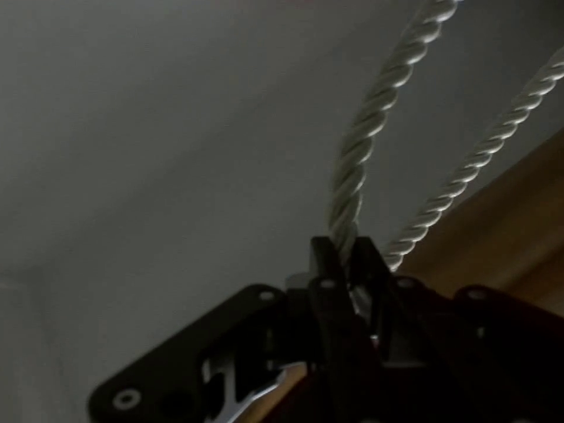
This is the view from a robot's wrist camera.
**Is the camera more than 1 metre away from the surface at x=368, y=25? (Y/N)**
Y.

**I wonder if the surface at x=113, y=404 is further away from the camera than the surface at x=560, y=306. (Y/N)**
N.

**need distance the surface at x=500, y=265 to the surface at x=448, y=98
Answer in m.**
0.56

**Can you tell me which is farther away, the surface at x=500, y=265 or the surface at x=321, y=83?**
surface at x=321, y=83

